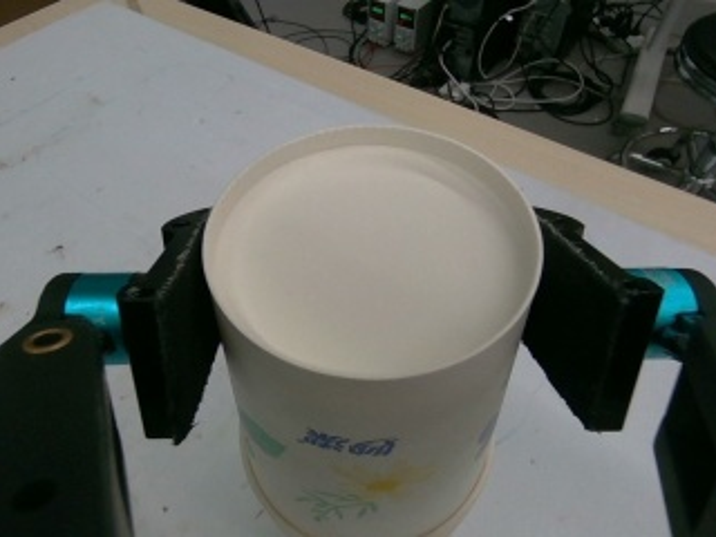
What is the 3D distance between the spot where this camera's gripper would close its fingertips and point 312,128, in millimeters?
309

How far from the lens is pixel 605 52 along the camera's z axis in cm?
169.0

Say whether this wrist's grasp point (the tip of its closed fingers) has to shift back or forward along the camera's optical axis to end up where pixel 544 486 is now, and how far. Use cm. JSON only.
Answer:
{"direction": "forward", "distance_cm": 11.8}

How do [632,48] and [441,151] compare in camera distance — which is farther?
[632,48]

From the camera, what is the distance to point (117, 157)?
374mm

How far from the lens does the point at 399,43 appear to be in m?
1.695

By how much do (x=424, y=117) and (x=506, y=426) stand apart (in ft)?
0.881

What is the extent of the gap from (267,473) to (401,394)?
47 mm

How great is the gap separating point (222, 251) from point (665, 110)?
5.570ft

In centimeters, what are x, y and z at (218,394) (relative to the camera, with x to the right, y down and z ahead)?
(-7.5, 6.8, 25.5)

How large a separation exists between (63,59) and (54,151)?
5.94 inches

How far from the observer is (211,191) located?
350mm

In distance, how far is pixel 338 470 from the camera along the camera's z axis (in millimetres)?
89

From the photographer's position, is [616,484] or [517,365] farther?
[517,365]

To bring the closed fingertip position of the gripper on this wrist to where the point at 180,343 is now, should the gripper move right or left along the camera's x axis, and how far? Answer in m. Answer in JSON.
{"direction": "left", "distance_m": 0.032}

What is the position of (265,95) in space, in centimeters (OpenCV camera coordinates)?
(-8.3, -15.3, 42.5)

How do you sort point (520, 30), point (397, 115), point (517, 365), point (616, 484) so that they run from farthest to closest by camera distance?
point (520, 30) > point (397, 115) > point (517, 365) > point (616, 484)

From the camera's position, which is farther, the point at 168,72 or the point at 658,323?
the point at 168,72

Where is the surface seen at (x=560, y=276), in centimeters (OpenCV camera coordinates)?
(3.7, 0.1, 9.2)

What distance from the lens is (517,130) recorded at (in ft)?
1.358

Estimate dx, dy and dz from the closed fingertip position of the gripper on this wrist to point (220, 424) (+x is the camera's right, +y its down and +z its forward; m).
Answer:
(-0.073, 0.074, 0.133)

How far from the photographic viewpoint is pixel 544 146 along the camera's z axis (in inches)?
15.77

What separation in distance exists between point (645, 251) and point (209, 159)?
311 mm

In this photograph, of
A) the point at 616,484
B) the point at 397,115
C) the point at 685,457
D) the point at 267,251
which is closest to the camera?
the point at 685,457

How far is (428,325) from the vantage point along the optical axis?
8.2cm

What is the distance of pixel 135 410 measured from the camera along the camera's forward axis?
249 millimetres
